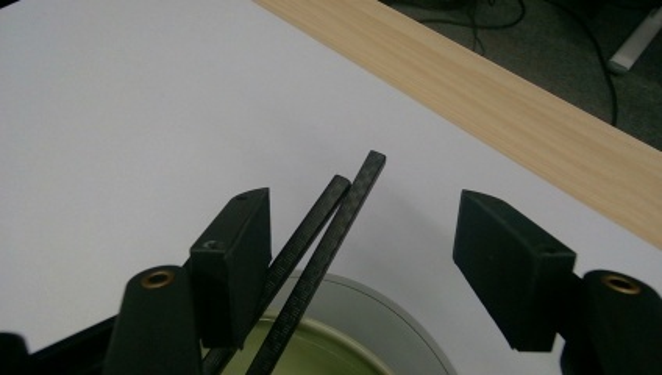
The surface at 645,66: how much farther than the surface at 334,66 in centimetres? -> 98.8 cm, approximately.
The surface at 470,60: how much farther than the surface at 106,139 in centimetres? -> 7.0 cm, approximately.
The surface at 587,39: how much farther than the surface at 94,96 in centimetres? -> 108.1 cm, approximately.
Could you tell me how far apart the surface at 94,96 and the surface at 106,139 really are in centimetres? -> roughly 4.2 cm
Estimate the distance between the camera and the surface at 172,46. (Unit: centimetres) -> Approximately 25.8 cm.
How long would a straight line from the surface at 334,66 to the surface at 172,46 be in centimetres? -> It comes to 12.6 cm.
